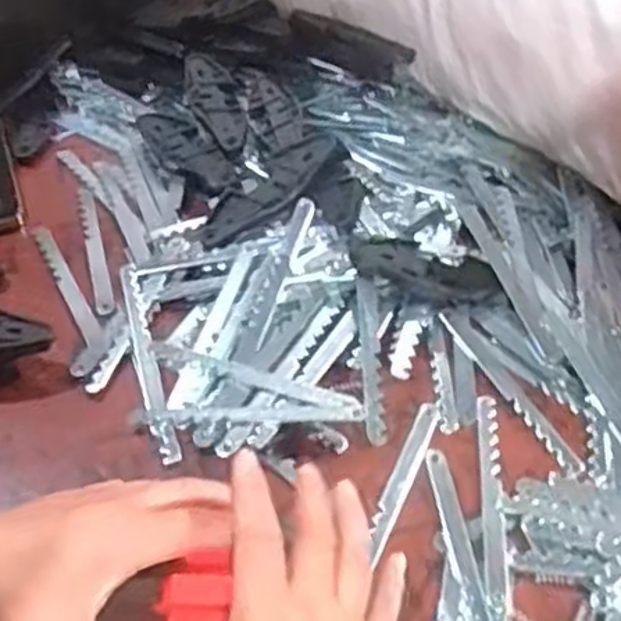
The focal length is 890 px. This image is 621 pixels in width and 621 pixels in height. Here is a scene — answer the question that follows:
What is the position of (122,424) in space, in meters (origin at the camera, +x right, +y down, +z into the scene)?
(-0.117, 0.071, 0.559)

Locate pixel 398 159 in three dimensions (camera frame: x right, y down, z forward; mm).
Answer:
(72, -125, 725)

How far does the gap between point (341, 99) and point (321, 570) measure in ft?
1.57

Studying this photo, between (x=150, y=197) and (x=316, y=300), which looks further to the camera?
(x=150, y=197)

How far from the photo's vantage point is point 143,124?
76.9 centimetres

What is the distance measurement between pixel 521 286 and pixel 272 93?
0.28 meters

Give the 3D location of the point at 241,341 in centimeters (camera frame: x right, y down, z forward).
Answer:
(-4.6, 2.0, 59.5)

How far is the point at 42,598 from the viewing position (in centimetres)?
39.4

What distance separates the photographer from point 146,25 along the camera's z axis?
85.0 centimetres

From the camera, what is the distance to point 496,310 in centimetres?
62.4

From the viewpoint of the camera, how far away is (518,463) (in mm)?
541

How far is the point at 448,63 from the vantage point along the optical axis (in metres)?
0.74

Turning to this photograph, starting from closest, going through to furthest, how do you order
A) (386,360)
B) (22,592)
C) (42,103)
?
(22,592) < (386,360) < (42,103)

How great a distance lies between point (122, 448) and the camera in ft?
1.80

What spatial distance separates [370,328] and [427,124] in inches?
8.75

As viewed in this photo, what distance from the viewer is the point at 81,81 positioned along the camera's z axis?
2.668 ft

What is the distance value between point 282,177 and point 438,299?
15.5cm

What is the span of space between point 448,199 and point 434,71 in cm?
13.9

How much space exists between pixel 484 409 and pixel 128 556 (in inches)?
10.03

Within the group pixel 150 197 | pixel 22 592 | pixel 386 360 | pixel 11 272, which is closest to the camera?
pixel 22 592

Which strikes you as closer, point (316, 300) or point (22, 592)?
point (22, 592)

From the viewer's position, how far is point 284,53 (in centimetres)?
77.3
